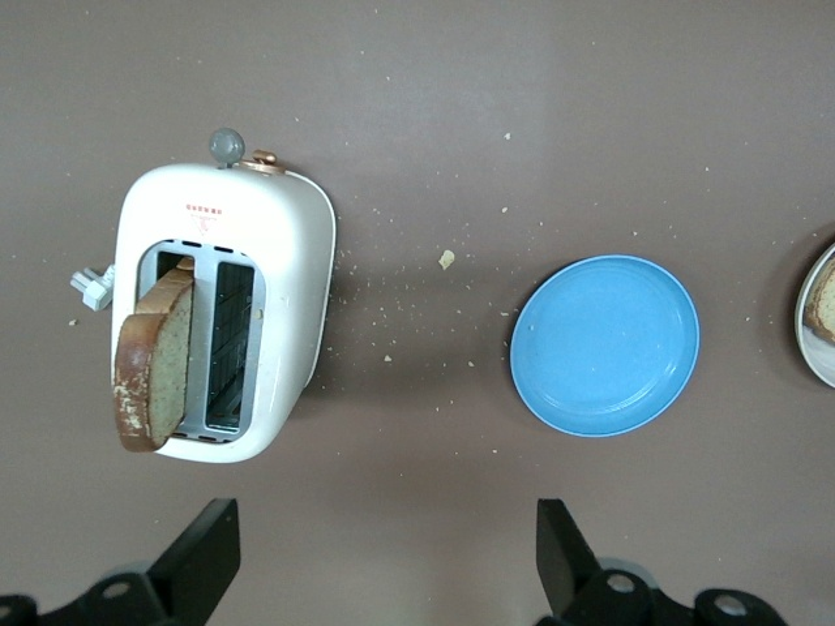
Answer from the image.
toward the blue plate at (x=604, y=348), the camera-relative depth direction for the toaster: farther
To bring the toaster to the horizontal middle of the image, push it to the right.
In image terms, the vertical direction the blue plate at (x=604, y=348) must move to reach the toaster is up.
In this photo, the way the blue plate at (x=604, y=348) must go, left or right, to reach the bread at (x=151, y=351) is left.
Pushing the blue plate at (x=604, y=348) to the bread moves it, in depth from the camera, closer
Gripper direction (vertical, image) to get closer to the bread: up.
